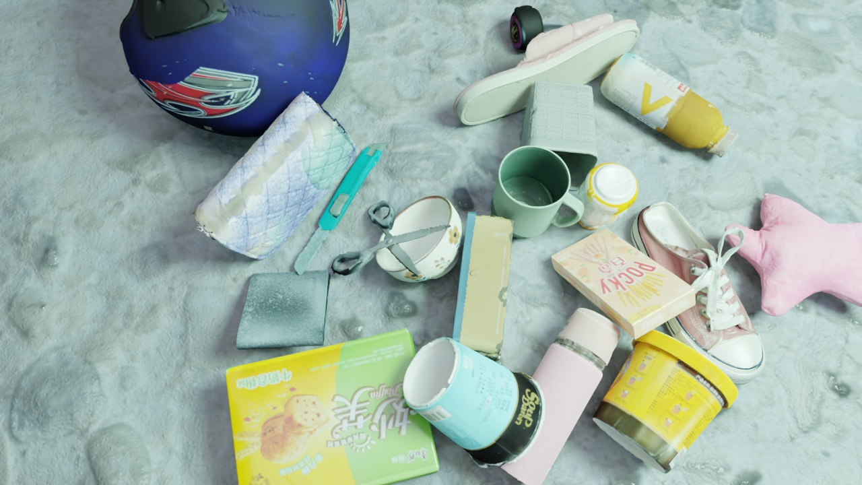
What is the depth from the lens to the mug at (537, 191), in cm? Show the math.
Edges: (491, 204), (583, 205)
True size across the line of sight: about 11.3 cm
Size in pixels = sqrt((583 - 491)^2 + (205 - 204)^2) = 92 px
Focal length: about 620 px
Depth = focal length * true size / size in pixels = 620 * 11.3 / 92 = 76.2 cm
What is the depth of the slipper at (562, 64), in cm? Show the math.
Edges: (454, 104), (638, 29)
True size across the line of sight: about 26.9 cm
Size in pixels = sqrt((638 - 454)^2 + (104 - 29)^2) = 199 px
Depth = focal length * true size / size in pixels = 620 * 26.9 / 199 = 83.8 cm
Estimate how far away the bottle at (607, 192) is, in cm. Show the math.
Edges: (607, 162), (607, 224)
True size across the line of sight: about 7.6 cm
Size in pixels = 224 - 162 = 62 px
Depth = focal length * true size / size in pixels = 620 * 7.6 / 62 = 76.0 cm
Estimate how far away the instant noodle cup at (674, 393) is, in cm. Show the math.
Edges: (699, 352), (628, 451)
True size across the line of sight: about 13.2 cm
Size in pixels = sqrt((699 - 628)^2 + (451 - 352)^2) = 122 px
Depth = focal length * true size / size in pixels = 620 * 13.2 / 122 = 67.1 cm
